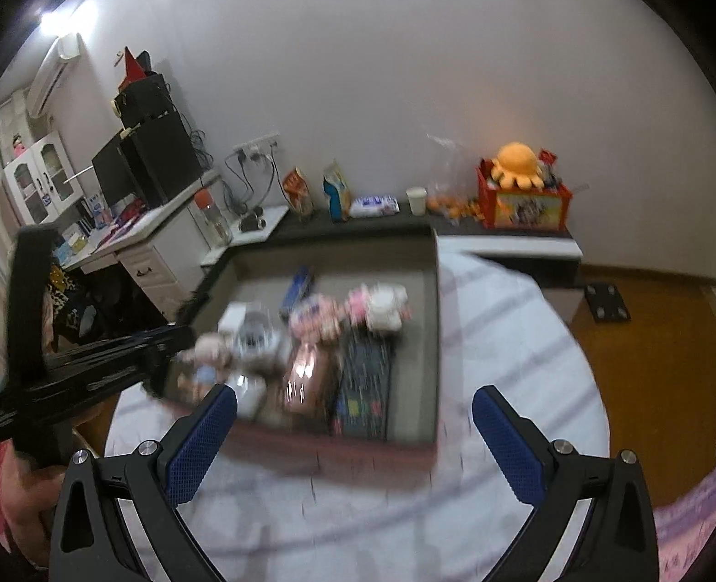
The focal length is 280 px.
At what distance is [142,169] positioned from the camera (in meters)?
0.810

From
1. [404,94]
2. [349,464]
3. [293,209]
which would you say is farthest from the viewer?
[293,209]

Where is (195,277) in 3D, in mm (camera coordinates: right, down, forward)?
(-682, -66, 1049)

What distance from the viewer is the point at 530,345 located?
0.227 m

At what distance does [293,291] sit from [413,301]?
0.451 feet

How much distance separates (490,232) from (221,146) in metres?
1.193

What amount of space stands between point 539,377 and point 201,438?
249mm

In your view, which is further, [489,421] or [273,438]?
[273,438]

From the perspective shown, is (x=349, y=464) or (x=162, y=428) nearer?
(x=349, y=464)

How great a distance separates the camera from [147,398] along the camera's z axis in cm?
26.5

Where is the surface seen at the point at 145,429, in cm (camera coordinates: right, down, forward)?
(-25.0, 15.8, 23.1)

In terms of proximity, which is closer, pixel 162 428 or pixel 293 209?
pixel 162 428

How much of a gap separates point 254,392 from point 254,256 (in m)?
0.205

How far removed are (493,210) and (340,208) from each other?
564mm

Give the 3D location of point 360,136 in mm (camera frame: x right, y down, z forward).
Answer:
(14, -597, 975)

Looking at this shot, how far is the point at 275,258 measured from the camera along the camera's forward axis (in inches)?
14.51

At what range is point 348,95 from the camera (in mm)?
864

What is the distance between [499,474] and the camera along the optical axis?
0.156m

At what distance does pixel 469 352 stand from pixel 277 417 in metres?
0.183

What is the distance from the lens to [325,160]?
3.518ft

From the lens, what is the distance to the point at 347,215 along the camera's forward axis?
3.619 ft

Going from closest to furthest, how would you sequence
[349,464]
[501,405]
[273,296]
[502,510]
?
1. [501,405]
2. [502,510]
3. [349,464]
4. [273,296]

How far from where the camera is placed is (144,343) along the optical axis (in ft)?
0.419
